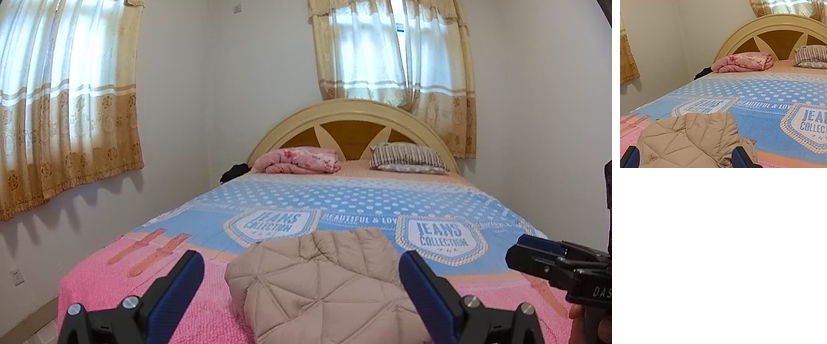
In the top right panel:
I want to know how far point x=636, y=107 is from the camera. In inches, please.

roughly 68.1 inches

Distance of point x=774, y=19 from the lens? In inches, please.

roughly 67.6 inches

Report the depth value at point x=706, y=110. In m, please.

roughly 0.778 metres

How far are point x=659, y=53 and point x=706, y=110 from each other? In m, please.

roughly 1.611 metres

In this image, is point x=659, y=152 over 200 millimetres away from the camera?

yes

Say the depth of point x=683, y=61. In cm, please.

roughly 248.5 centimetres

